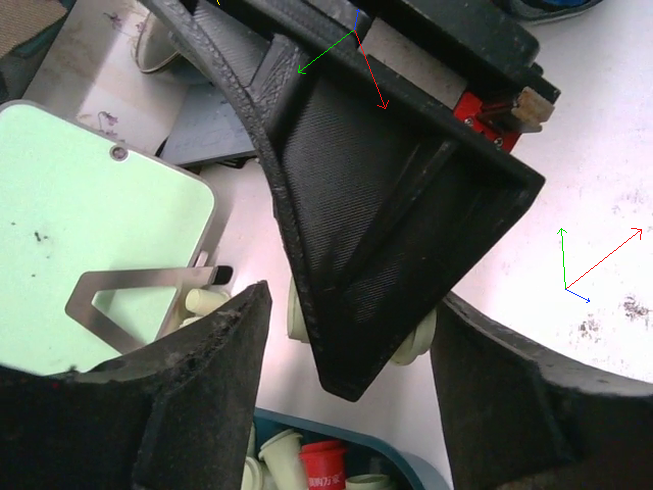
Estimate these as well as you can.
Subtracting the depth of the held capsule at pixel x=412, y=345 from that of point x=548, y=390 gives -2.1 inches.
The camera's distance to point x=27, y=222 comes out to 15.7 inches.
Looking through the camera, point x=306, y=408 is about 13.2 inches away.
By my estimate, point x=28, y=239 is 15.7 inches from the camera.
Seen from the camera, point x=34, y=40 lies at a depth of 17.5 inches.
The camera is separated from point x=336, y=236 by 4.0 inches.
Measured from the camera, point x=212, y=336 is 3.9 inches away.
